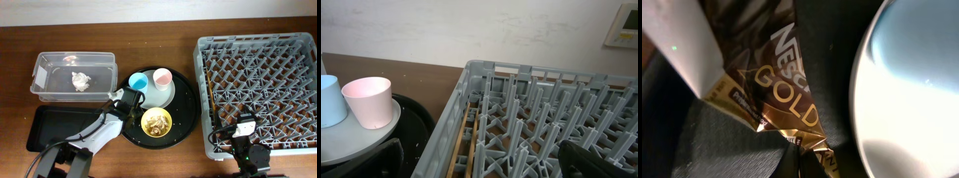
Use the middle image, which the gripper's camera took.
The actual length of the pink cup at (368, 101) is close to 10.1cm.
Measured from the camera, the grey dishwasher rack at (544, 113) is 29.0cm away.
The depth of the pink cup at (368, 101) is 26.9cm.
